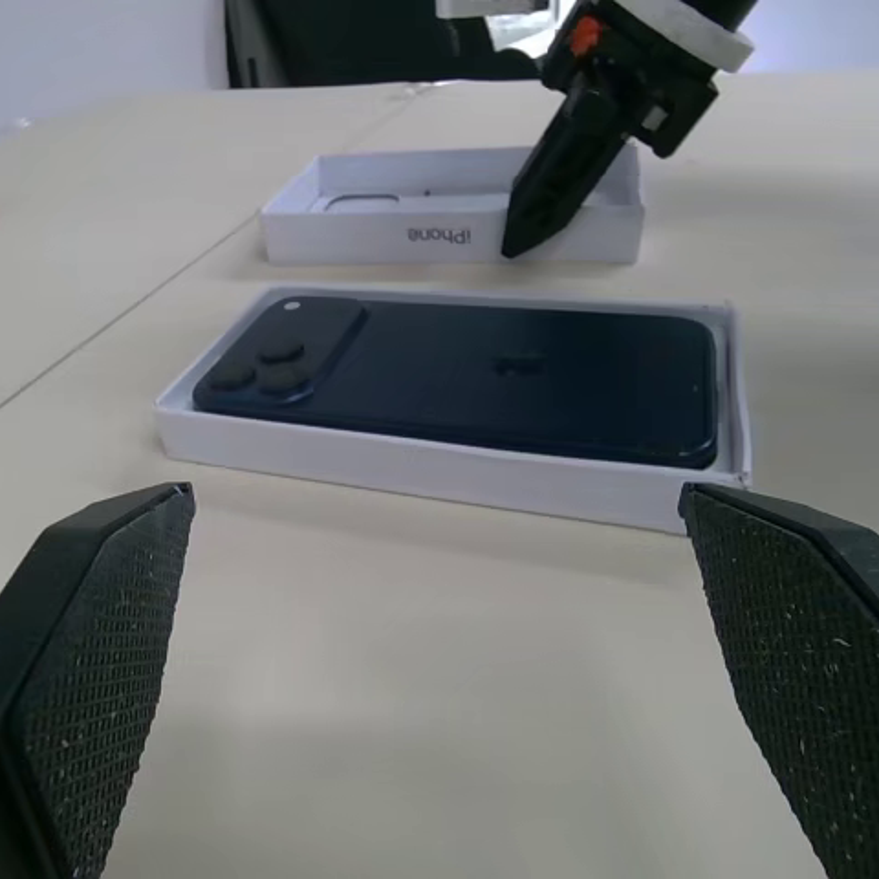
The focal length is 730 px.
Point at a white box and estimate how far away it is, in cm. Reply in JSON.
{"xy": [427, 467], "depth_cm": 20.7}
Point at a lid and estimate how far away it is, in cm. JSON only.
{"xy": [409, 229], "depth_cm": 33.7}
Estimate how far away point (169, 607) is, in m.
0.093
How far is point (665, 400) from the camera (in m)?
0.205
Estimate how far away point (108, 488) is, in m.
0.236
